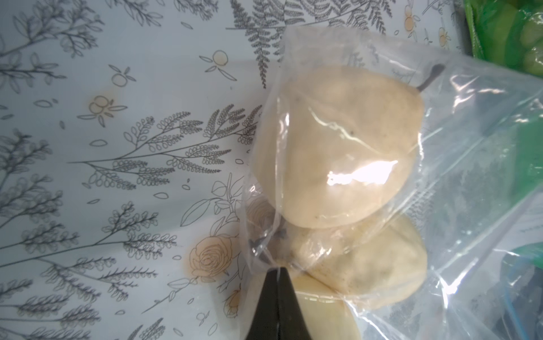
<question>Guess how far the surface at (x=188, y=29) is from the lens.</question>
<answer>104 millimeters</answer>
<question>Of the surface at (x=256, y=65) and the surface at (x=62, y=159), which lies nearer to the camera?</question>
<answer>the surface at (x=62, y=159)</answer>
<question>Is the surface at (x=320, y=20) located more distant from the camera compared to the surface at (x=125, y=20)?</question>
<answer>yes</answer>
<question>What's the range from the camera to the surface at (x=179, y=230)?</question>
<answer>114 millimeters</answer>
